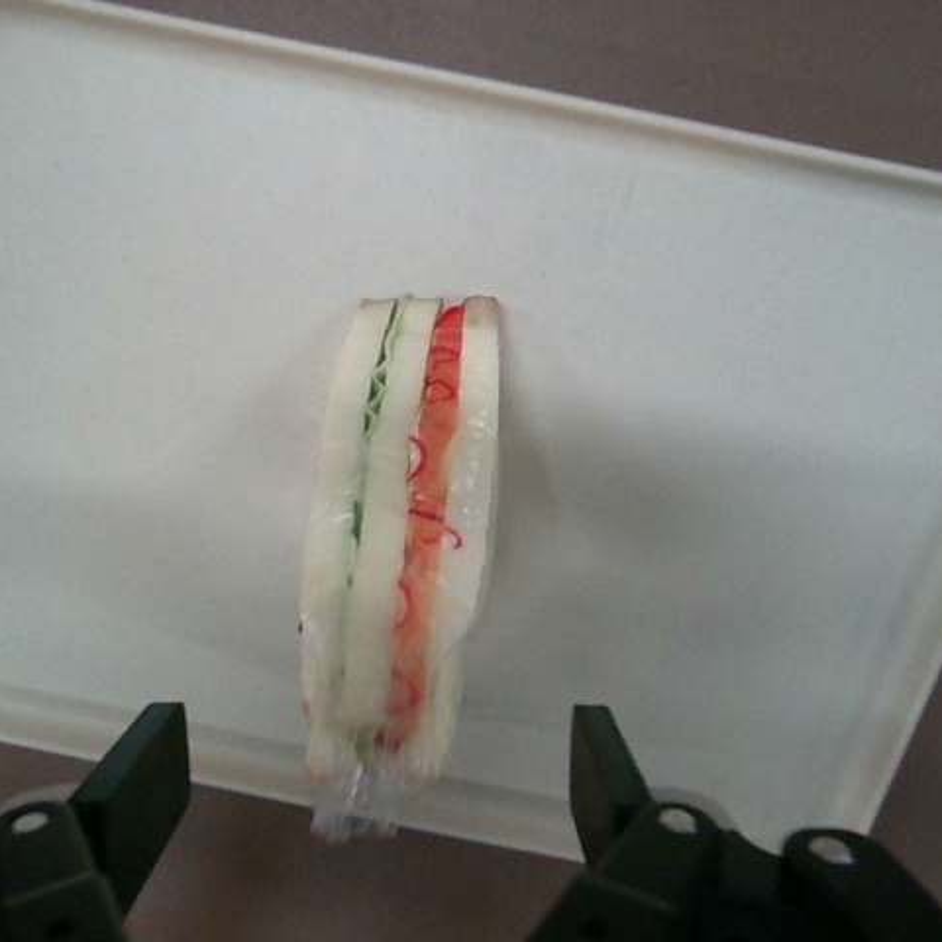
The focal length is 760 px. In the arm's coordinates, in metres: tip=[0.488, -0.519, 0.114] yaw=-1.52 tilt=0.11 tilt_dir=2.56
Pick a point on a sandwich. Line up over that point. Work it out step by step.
Sandwich: pixel (401, 540)
Going straight down, the gripper lands at: (407, 627)
Gap right in the image ≈ -0.002 m
Gap up in the image ≈ 0.023 m
Image right, in the arm's axes = (cos(yaw), sin(yaw)) = (cos(-1.52), sin(-1.52)) = (0.051, -0.999)
Image up, in the arm's axes = (-sin(yaw), cos(yaw)) = (0.999, 0.051)
Move = gap right * image right + gap up * image up = -0.002 * (0.051, -0.999) + 0.023 * (0.999, 0.051) = (0.023, 0.003) m
Goal = tip + move = (0.488, -0.519) + (0.023, 0.003) = (0.511, -0.516) m
Distance to move = sqrt(0.023^2 + 0.003^2) = 0.023 m
Already lined up (within 0.02 m)? 0.023 >= 0.02, so no
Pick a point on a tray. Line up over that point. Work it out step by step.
Tray: pixel (750, 354)
Going straight down, the gripper lands at: (407, 627)
Gap right in the image ≈ 0.109 m
Gap up in the image ≈ 0.068 m
Image right, in the arm's axes = (cos(yaw), sin(yaw)) = (cos(-1.52), sin(-1.52)) = (0.051, -0.999)
Image up, in the arm's axes = (-sin(yaw), cos(yaw)) = (0.999, 0.051)
Move = gap right * image right + gap up * image up = 0.109 * (0.051, -0.999) + 0.068 * (0.999, 0.051) = (0.073, -0.105) m
Goal = tip + move = (0.488, -0.519) + (0.073, -0.105) = (0.561, -0.624) m
Distance to move = sqrt(0.073^2 + (-0.105)^2) = 0.128 m
Already lined up (within 0.02 m)? 0.128 >= 0.02, so no
